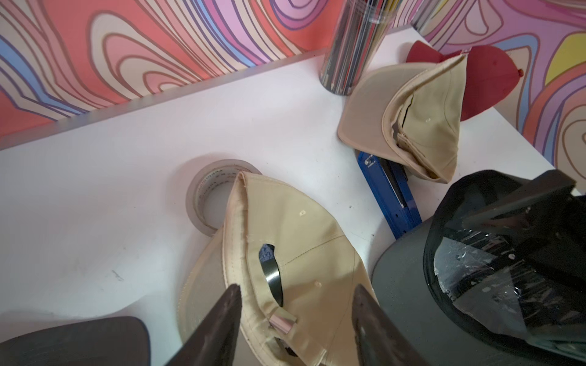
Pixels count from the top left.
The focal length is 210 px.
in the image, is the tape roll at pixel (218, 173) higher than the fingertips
Yes
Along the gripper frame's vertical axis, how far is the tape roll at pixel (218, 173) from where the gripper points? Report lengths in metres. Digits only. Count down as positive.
0.027
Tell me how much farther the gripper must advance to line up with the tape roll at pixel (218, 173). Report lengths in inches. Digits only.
7.2
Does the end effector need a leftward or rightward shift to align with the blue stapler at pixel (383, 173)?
right
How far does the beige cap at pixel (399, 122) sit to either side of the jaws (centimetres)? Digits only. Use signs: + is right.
17.7
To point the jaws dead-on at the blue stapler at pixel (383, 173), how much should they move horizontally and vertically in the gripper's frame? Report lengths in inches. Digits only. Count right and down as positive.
[5.7, 2.1]
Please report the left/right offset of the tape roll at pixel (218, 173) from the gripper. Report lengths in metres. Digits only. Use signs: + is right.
-0.099
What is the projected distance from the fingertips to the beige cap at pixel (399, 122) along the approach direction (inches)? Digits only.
11.2
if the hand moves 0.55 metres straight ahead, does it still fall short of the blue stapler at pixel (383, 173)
No
